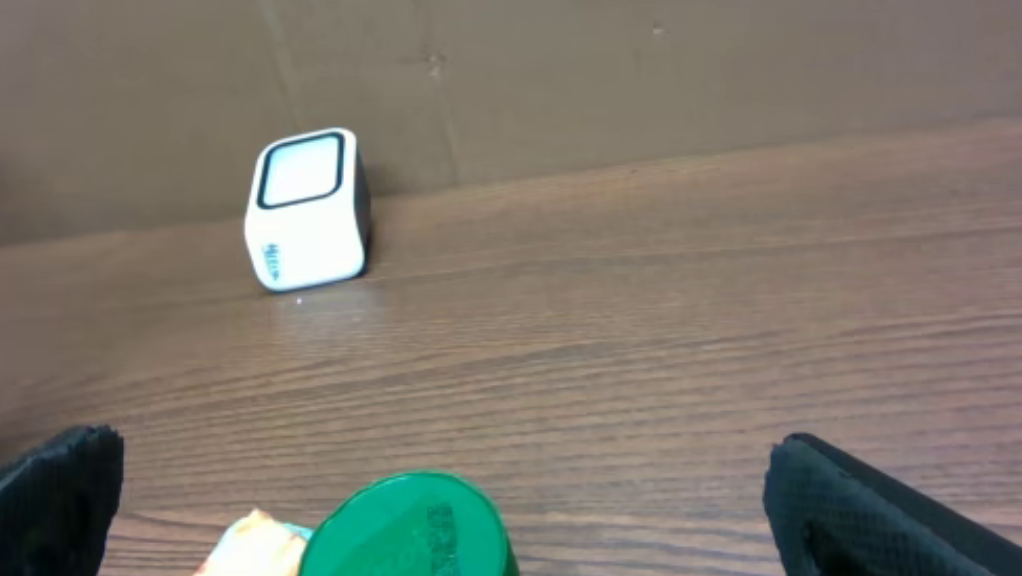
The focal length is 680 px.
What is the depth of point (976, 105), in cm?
53.0
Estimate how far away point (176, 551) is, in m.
0.329
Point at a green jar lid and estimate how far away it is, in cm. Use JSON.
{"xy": [413, 539], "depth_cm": 20.6}
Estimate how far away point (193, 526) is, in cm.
34.0
